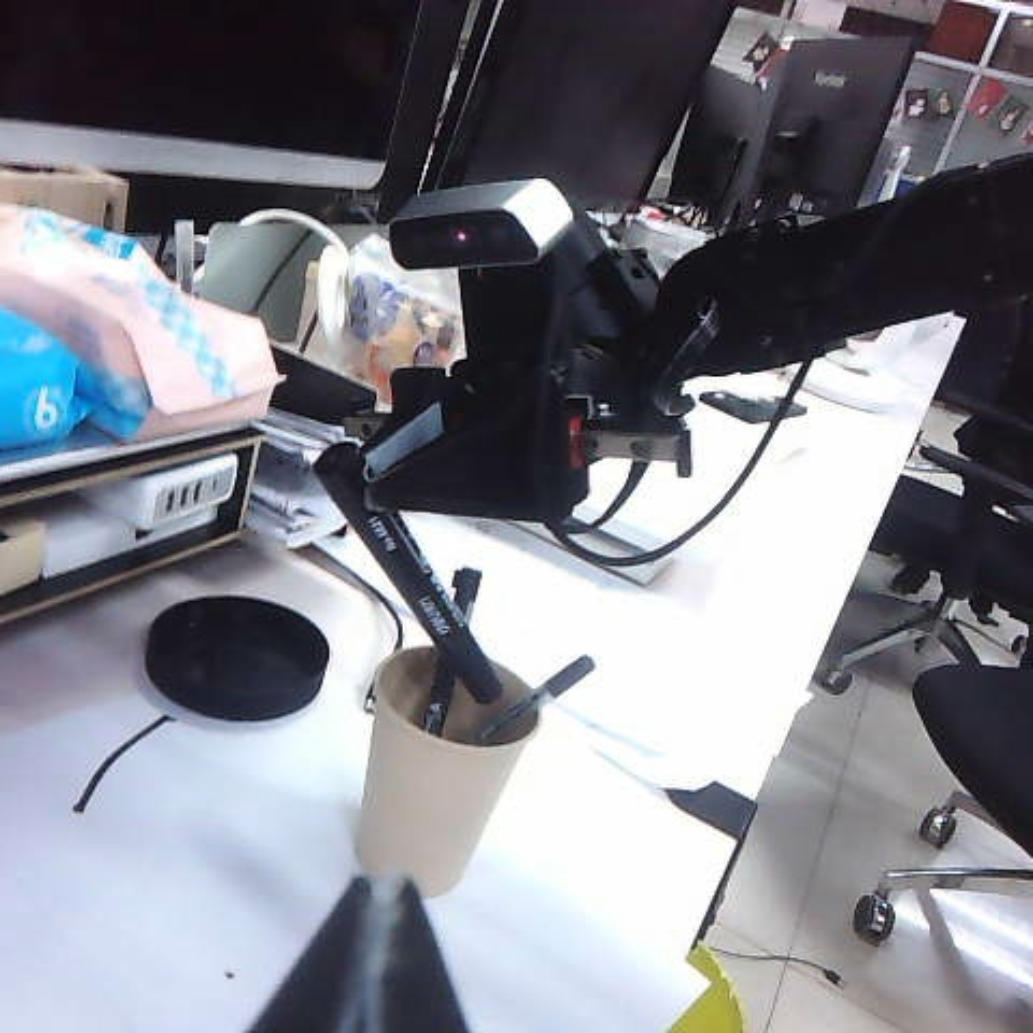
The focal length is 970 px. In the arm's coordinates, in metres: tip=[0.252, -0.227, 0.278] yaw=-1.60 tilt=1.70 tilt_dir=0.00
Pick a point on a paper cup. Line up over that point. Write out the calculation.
Paper cup: at (433, 786)
Spot straight below the gripper: below the image
Error right in the image ~ 0.025 m
Error up in the image ~ 0.258 m
Image right, in the arm's axes = (cos(yaw), sin(yaw)) = (cos(-1.60), sin(-1.60)) = (-0.029, -1.000)
Image up, in the arm's axes = (-sin(yaw), cos(yaw)) = (1.000, -0.029)
Move = error right * image right + error up * image up = 0.025 * (-0.029, -1.000) + 0.258 * (1.000, -0.029) = (0.257, -0.032) m
Goal = tip + move = (0.252, -0.227) + (0.257, -0.032) = (0.509, -0.259) m
Length of the move = sqrt(0.257**2 + (-0.032)**2) = 0.259 m
Already lined up (within 0.02 m)? 0.259 >= 0.02, so no
